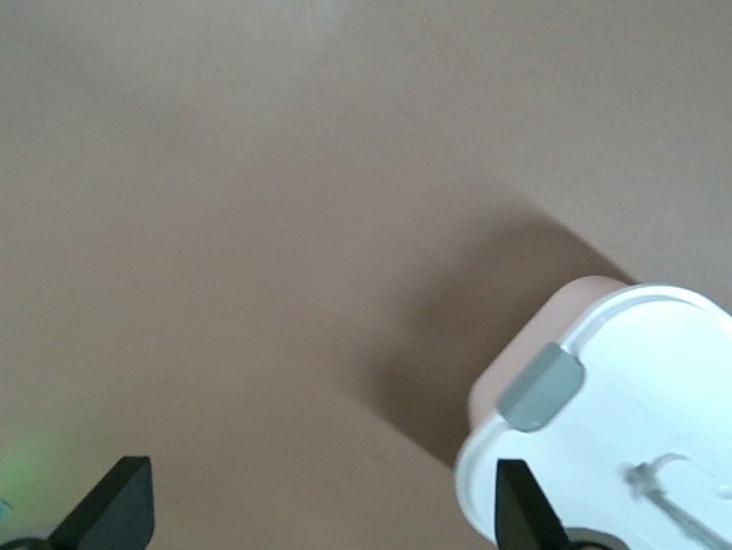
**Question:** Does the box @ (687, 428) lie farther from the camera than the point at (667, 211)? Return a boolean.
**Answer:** False

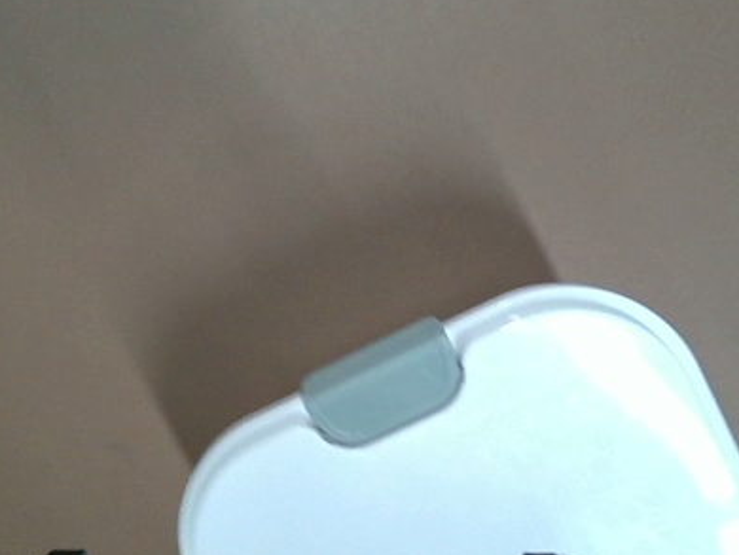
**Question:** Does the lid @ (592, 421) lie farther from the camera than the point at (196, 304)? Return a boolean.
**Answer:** False

